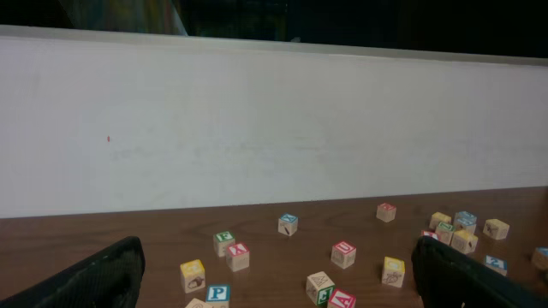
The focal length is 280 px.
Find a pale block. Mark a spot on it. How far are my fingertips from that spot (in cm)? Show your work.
Where the fingertips would meet: pixel (273, 252), depth ≈ 9.5 cm
Pale block: pixel (236, 251), depth ≈ 46.0 cm
Forward = object depth - fingertip depth = 46.0 - 9.5 = 36.5 cm
Right of the fingertips ≈ -6.4 cm
Down from the fingertips ≈ 12.7 cm
Straight-line distance = √(forward² + right² + down²) = √(36.5² + (-6.4)² + 12.7²) = 39.2 cm
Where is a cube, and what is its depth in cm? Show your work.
Position in the image: (193, 270)
Opposite edges: (188, 261), (197, 289)
Size in the image = √((197 - 188)² + (289 - 261)²) = 29 px
Physical size ≈ 4.2 cm
Distance = focal length × physical size / size in the image = 280 × 4.2 / 29 = 40.6 cm
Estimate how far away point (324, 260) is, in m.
0.491
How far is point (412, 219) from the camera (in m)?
0.640
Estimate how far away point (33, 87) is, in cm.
52.0
